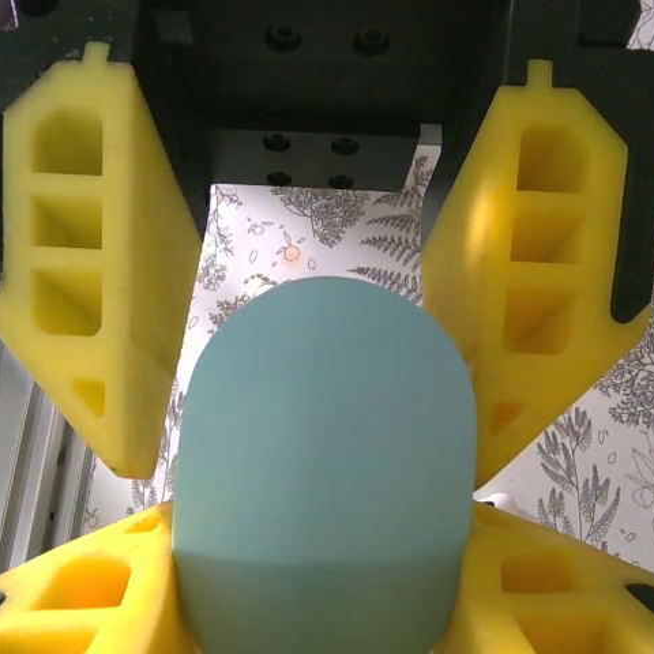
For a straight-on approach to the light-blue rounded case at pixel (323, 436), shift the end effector 0.00 meters to the right and 0.03 meters up.
